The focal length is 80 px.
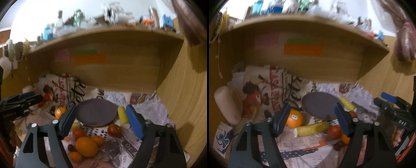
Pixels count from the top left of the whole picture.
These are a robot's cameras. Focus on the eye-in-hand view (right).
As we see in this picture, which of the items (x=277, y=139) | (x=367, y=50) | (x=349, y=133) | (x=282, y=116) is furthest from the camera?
(x=367, y=50)

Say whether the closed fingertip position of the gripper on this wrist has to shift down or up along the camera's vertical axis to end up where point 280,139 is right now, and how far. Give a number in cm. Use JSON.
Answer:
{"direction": "down", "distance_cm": 13.3}

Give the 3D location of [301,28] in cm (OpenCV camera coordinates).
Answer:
(-4.6, -22.9, 27.1)

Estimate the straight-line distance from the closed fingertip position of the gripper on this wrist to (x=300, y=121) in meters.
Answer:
0.133

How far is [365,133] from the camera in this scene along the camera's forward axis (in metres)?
0.060

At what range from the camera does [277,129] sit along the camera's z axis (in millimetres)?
65

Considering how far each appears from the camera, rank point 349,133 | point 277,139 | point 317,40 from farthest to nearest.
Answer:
point 317,40, point 277,139, point 349,133

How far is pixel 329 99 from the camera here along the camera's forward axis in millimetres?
401

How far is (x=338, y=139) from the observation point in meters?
0.204

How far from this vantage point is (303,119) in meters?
0.243

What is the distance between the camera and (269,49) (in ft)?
1.144

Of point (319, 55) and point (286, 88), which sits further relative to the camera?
point (319, 55)

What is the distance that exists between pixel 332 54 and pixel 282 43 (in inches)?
11.33

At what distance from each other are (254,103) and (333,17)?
43.1 cm

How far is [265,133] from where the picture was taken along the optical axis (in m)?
0.053

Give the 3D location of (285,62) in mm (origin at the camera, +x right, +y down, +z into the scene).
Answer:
(-146, -113, 403)

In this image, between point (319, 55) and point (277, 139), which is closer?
point (277, 139)

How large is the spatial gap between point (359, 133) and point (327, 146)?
0.193 meters

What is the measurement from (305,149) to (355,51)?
1.875 feet

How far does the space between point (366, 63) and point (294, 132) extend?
1.860 ft

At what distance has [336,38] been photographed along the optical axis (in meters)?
0.387

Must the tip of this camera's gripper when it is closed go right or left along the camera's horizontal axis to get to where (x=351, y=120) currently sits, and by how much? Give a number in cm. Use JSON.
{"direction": "right", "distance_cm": 4.3}

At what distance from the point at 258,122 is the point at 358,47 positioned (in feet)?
2.186

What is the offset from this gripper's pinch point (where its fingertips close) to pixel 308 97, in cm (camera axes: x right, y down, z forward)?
(-1.9, 3.6, 25.6)

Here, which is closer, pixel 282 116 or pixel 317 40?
pixel 282 116

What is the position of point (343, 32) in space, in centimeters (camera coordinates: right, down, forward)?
(12.0, -19.5, 24.5)

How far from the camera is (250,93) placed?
0.264 m
